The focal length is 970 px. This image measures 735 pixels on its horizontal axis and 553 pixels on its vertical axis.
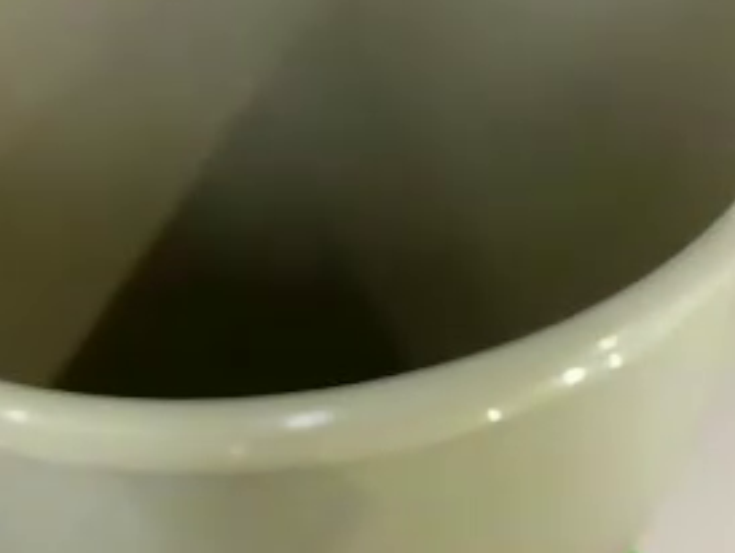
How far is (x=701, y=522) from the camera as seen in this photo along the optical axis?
39.2cm

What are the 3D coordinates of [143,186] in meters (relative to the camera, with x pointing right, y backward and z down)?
(-0.030, -0.129, -0.012)

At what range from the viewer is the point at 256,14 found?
0.396ft

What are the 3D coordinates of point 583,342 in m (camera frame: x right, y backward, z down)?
(0.012, -0.053, 0.004)

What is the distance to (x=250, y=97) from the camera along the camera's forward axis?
5.02 inches

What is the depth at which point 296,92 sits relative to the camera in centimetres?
12.8

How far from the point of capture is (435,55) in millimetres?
120

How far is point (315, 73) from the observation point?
0.126 m

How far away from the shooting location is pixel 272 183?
0.446 feet

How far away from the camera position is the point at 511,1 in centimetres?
11.0

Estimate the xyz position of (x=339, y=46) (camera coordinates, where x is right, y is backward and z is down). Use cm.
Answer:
(-0.4, -12.3, -2.9)

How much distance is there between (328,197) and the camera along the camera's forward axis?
0.451ft
